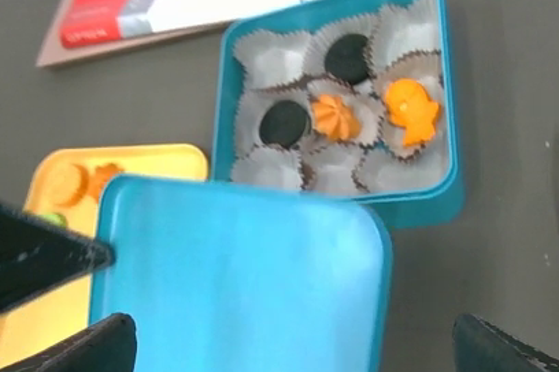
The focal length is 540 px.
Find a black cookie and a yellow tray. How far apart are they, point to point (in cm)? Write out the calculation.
Black cookie: pixel (344, 59), depth ≈ 45.3 cm
Yellow tray: pixel (22, 333), depth ≈ 52.2 cm
Difference across the image ≈ 39.4 cm
Depth difference = 52.2 - 45.3 = 6.9 cm
Distance = sqrt(difference across the image^2 + depth difference^2) = sqrt(39.4^2 + 6.9^2) = 40.0 cm
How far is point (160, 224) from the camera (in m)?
0.301
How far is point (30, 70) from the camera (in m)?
0.646
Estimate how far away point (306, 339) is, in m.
0.247
